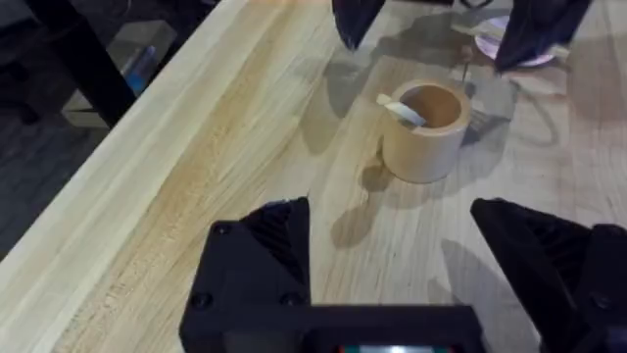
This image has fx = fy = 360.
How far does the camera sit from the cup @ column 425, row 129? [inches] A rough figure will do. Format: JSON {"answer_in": 10}
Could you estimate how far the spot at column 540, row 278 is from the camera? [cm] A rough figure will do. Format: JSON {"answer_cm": 15}
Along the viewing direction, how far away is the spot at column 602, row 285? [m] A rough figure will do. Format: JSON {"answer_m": 0.13}
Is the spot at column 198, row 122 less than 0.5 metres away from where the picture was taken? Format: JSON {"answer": true}
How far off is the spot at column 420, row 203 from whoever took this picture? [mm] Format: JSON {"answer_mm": 276}
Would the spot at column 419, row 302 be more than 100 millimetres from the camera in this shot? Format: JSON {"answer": true}
